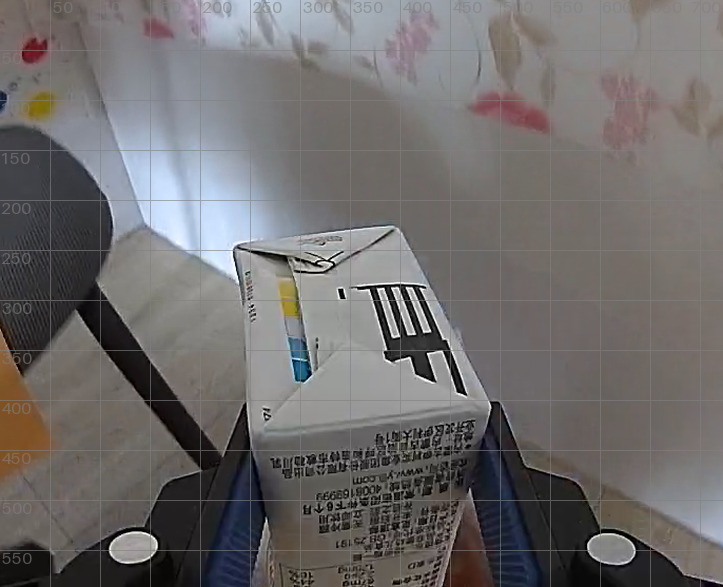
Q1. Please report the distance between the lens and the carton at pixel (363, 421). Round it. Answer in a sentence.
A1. It's 10 centimetres away.

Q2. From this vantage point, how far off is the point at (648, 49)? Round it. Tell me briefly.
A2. About 37 centimetres.

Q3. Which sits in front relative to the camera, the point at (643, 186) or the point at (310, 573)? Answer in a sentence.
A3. The point at (310, 573) sits closer.

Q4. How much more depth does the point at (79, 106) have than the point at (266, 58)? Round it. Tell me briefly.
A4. Estimated 34 centimetres.

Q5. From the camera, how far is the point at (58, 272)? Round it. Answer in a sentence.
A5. That's 34 centimetres.

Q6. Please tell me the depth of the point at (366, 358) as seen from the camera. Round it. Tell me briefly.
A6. Depth: 12 centimetres.

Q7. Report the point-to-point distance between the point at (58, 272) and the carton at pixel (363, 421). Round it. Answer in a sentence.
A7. I get 29 centimetres.

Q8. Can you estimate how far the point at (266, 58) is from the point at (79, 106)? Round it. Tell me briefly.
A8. roughly 50 centimetres

